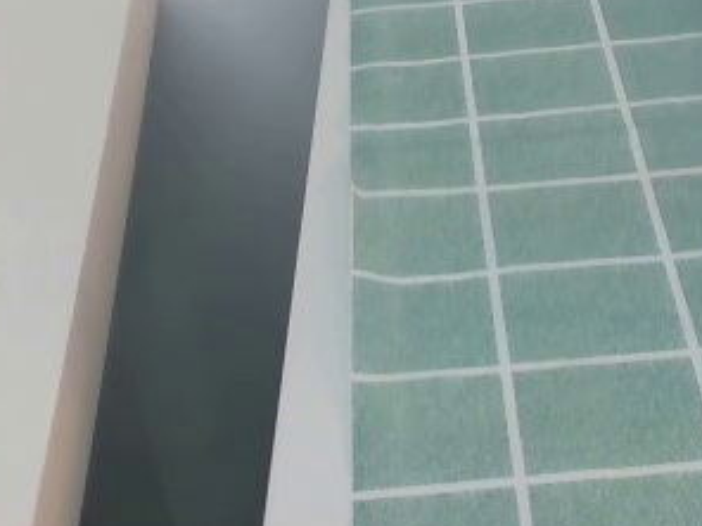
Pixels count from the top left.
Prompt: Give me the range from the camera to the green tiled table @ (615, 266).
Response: ~0.424 m

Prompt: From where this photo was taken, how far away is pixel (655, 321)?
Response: ~0.402 m

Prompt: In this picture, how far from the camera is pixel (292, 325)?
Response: ~0.432 m

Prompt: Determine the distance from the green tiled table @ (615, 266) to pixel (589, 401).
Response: ~0.060 m

